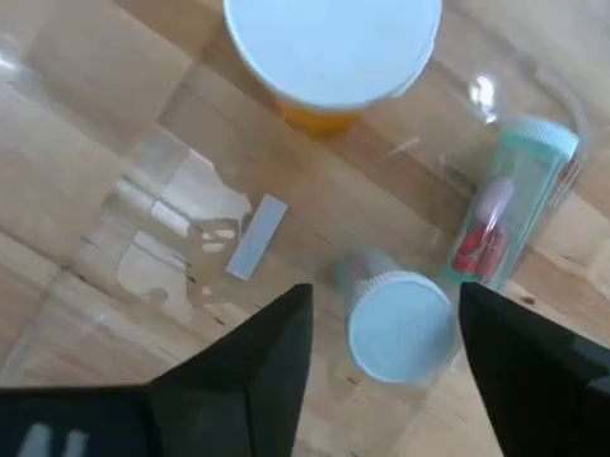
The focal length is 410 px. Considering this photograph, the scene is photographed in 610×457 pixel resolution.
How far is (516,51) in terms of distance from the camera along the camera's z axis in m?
0.150

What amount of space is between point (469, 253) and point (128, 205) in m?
0.128

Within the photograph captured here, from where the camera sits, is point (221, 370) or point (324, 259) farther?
point (324, 259)

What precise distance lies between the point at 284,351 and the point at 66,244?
116 millimetres

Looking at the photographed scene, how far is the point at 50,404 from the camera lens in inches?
1.48

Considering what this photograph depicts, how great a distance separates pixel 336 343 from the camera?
0.161m

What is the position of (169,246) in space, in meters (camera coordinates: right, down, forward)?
(-0.049, 0.007, 0.157)

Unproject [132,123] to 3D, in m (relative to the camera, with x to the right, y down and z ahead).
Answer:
(-0.060, -0.037, 0.152)

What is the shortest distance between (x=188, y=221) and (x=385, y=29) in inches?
4.02

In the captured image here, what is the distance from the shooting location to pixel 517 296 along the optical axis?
160 millimetres

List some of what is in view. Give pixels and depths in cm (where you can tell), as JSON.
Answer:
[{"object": "pale green bottle", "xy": [511, 208], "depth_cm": 15.6}, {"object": "orange bottle", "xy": [333, 51], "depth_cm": 8.2}, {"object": "small clear medicine bottle", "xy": [398, 326]}, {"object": "small label", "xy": [256, 235], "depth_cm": 15.6}]

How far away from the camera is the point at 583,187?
0.508 ft

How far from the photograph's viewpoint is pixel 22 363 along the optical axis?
162 millimetres

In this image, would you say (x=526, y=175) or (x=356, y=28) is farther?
(x=526, y=175)

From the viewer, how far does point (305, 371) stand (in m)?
0.096

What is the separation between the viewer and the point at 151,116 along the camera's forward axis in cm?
15.2

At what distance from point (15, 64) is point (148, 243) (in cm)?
7.4
